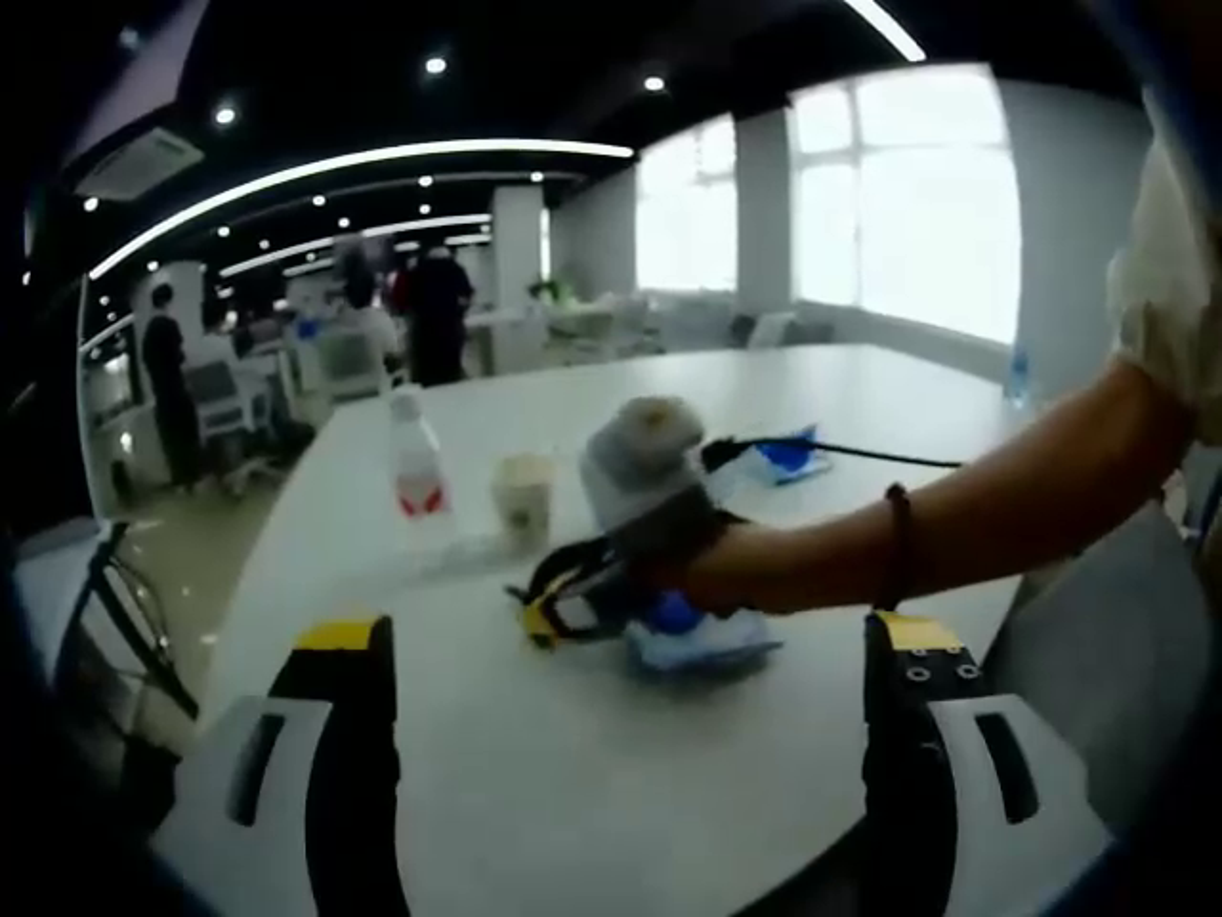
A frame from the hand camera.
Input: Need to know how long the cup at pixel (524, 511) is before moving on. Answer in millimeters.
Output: Around 96 millimeters, longest side.
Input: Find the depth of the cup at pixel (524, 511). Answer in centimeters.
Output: The camera is 36.9 centimeters from the cup at pixel (524, 511).
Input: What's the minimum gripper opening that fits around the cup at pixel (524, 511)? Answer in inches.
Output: 2.1 inches
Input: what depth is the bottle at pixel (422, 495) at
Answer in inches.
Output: Approximately 13.0 inches.
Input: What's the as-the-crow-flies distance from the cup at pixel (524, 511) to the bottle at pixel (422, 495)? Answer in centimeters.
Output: ~9.6 centimeters
